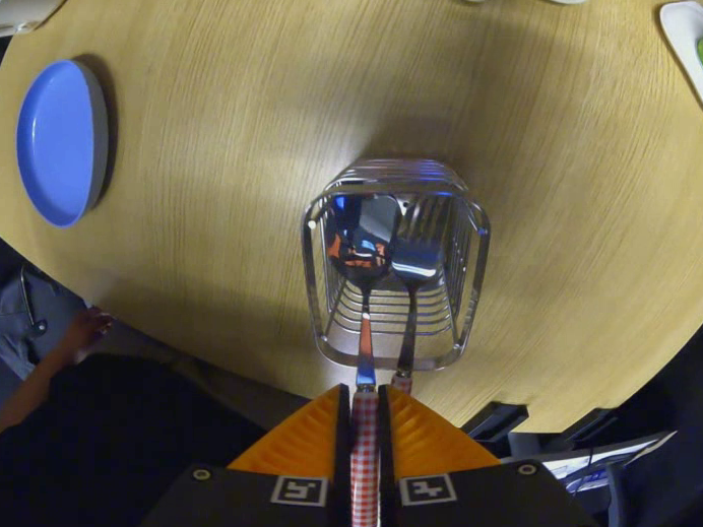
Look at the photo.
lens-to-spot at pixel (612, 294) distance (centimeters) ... 22.5
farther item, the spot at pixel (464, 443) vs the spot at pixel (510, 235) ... spot at pixel (510, 235)
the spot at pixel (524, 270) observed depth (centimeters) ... 23.2
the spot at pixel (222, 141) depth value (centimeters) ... 22.4
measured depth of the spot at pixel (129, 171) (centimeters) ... 25.3
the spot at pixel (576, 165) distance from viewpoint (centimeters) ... 18.0
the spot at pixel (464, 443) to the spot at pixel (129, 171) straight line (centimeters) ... 34.0
